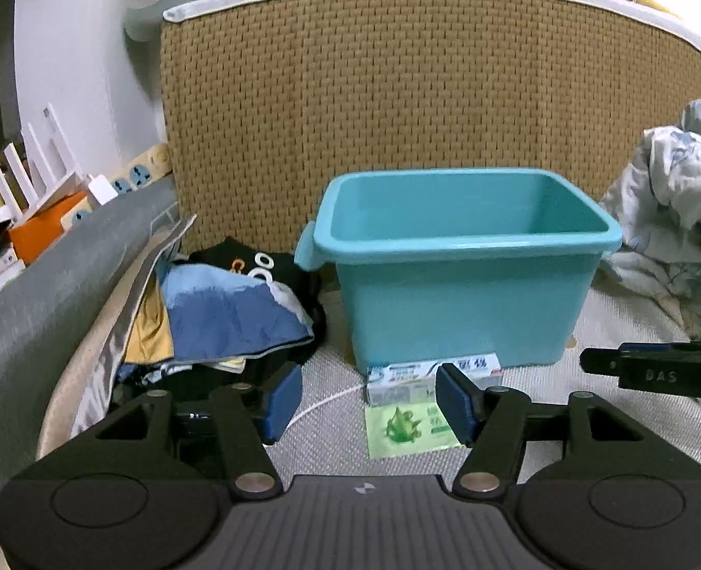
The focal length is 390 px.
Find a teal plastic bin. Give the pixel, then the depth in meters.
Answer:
(469, 262), 0.281 meters

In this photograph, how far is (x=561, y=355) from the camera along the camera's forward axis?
0.35 m

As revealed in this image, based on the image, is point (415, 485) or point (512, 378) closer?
point (415, 485)

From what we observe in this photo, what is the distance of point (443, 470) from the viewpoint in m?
0.27

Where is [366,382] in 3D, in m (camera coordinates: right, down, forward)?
(0.015, 0.095, 0.368)

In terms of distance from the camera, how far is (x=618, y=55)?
1.326 feet

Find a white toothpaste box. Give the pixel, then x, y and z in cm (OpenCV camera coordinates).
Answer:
(415, 378), at (5.6, 8.2, 33.1)

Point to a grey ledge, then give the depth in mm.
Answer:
(39, 293), 260 mm

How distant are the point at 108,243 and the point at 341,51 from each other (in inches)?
14.53

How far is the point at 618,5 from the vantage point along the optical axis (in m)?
0.36

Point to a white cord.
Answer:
[322, 403]

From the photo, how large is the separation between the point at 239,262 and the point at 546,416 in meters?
0.42

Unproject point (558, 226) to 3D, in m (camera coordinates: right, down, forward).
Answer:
(0.224, -0.063, 0.371)

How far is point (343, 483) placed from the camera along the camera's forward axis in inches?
2.40

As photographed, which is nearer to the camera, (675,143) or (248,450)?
(248,450)

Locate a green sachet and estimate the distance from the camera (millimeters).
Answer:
(404, 429), 308 millimeters

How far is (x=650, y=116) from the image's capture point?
17.29 inches

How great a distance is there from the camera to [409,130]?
48.0 cm

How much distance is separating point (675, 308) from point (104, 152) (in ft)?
2.79

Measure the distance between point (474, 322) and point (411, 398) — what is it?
0.288ft

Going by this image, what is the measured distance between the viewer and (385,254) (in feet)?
0.88

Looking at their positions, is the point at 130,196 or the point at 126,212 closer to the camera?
the point at 126,212
